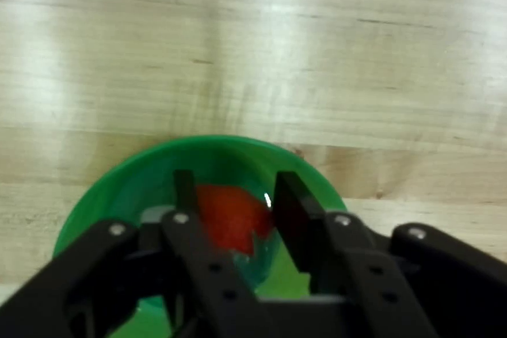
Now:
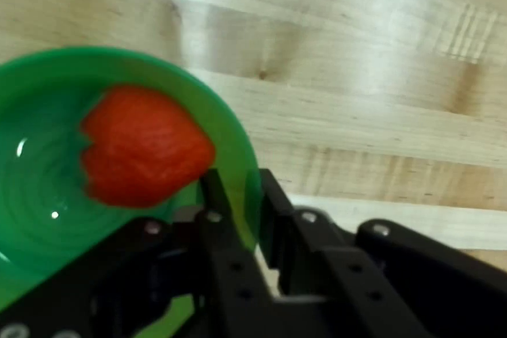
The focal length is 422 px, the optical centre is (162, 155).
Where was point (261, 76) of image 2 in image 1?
[378, 196]
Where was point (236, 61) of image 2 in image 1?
[354, 187]
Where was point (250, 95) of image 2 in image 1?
[368, 213]
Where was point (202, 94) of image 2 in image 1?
hidden
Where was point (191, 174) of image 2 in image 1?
moved
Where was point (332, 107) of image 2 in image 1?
[450, 215]
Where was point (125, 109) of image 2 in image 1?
moved
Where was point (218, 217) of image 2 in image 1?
on the gripper
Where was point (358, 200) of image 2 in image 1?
hidden
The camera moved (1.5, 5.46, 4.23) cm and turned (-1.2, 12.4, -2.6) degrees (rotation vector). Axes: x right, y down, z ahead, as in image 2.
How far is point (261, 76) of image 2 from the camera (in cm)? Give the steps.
Match in image 1: (378, 196)
Lens distortion: small
Corrected for the turn = (378, 196) rotated by (1.2, -12.4, 2.6) degrees = (271, 191)
Shift in y = 191 - 76 = 115 px
Pixels from centre = 191 - 155 = 36 px
Depth = (focal length · move down - pixels from centre · move ahead) / shift = (422 · 5.46 - 36 · 4.23) / 115 = (2304.12 - 152.28) / 115 = 2151.84 / 115 = 18.7 cm
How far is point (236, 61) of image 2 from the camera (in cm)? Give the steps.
Match in image 1: (354, 187)
Lens distortion: small
Corrected for the turn = (354, 187) rotated by (1.2, -12.4, 2.6) degrees = (251, 182)
Shift in y = 182 - 61 = 121 px
Pixels from centre = 182 - 155 = 27 px
Depth = (focal length · move down - pixels from centre · move ahead) / shift = (422 · 5.46 - 27 · 4.23) / 121 = (2304.12 - 114.21) / 121 = 2189.91 / 121 = 18.1 cm
